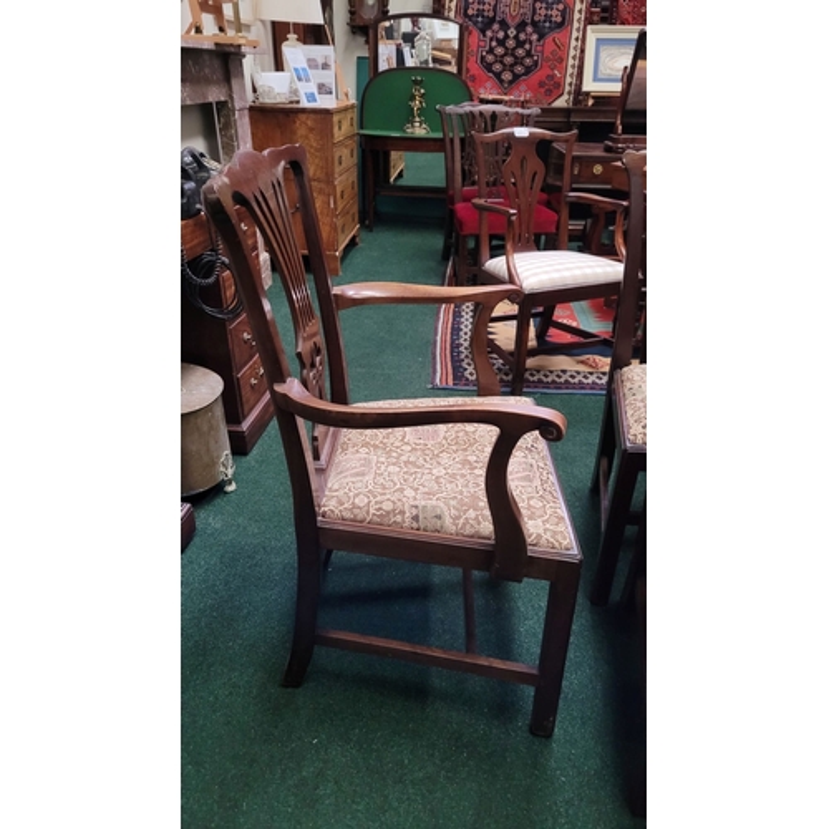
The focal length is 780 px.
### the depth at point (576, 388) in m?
2.74 meters

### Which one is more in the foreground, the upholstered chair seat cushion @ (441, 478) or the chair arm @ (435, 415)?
The chair arm

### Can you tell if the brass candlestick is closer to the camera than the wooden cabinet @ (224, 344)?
No

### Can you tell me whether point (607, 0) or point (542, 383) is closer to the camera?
Point (542, 383)

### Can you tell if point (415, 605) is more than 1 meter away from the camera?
Yes

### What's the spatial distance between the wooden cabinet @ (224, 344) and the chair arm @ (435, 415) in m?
1.09 meters

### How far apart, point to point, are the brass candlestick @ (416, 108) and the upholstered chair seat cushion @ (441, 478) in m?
3.78 meters

